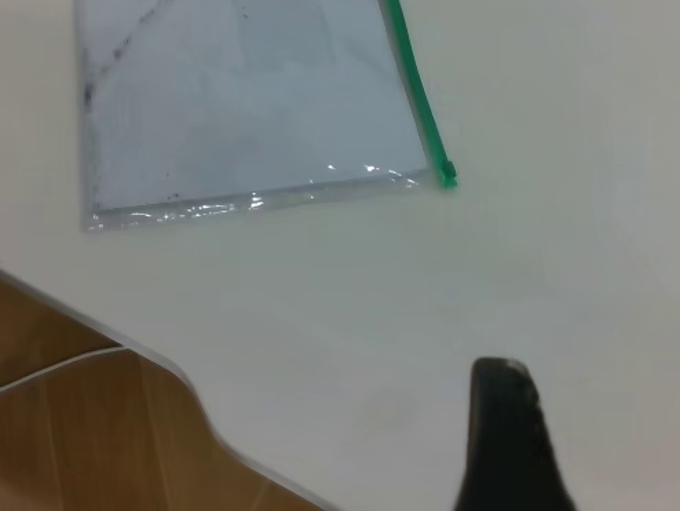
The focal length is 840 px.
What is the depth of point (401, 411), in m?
0.469
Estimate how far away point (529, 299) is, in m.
0.513
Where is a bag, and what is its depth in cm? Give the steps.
Pixel: (230, 57)
Opposite edges: (79, 56), (383, 14)
Size in the image = sqrt((383 - 79)**2 + (56 - 14)**2) = 307 px
Physical size ~ 21.9 cm
Depth = focal length * physical size / size in the image = 840 * 21.9 / 307 = 59.9 cm
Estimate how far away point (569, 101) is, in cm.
59.7
